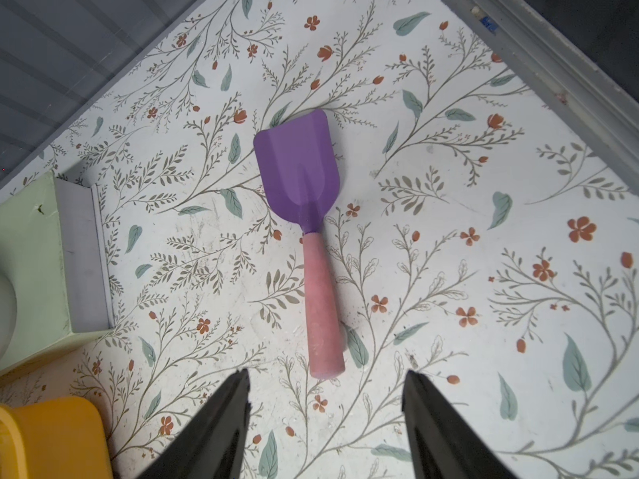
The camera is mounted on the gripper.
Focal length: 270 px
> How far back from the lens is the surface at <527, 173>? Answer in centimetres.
19.3 centimetres
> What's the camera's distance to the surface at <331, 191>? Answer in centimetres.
23.0 centimetres
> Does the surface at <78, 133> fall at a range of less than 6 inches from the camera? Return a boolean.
false
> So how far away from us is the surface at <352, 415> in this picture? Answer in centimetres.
20.7 centimetres
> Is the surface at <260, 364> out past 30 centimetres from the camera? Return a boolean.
false
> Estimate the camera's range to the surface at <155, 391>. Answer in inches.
10.5 inches
